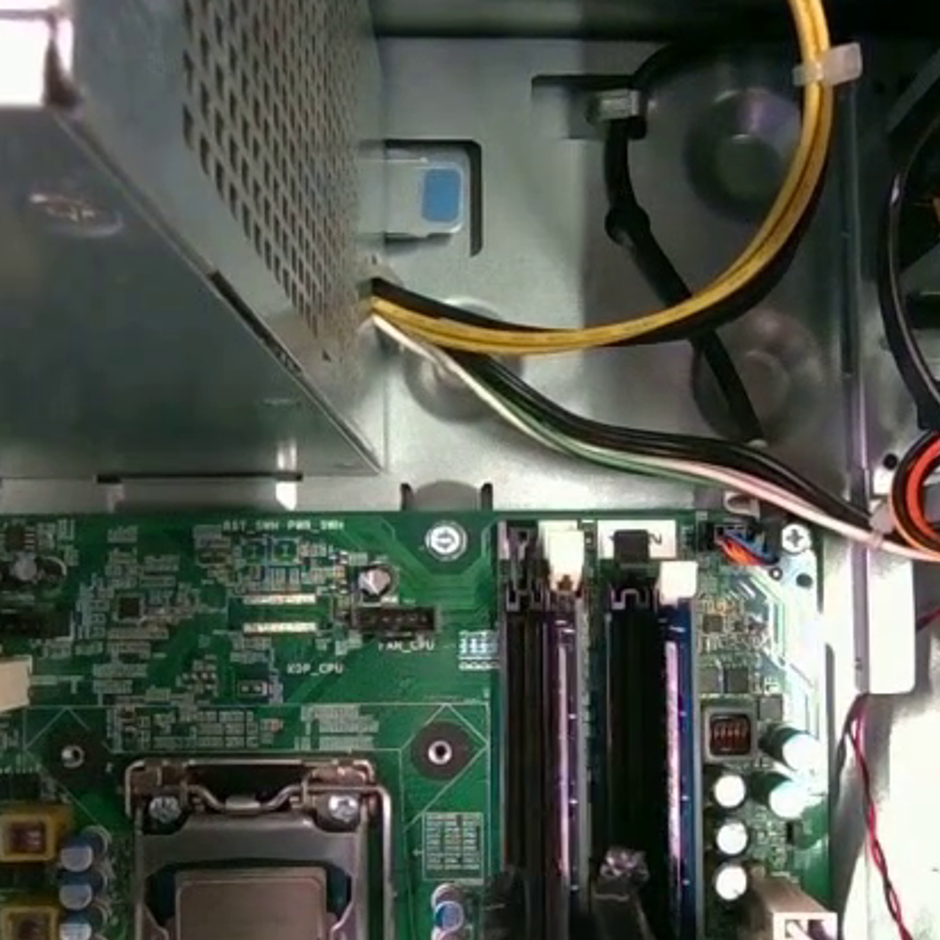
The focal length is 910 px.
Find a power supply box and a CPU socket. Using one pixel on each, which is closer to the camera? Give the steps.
Power supply box: at (55, 254), depth ≈ 6.7 cm
CPU socket: at (247, 913), depth ≈ 17.9 cm
Depths: 6.7 < 17.9
Answer: power supply box
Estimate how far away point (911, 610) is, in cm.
19.5
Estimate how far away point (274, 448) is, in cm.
16.0
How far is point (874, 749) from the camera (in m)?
0.20
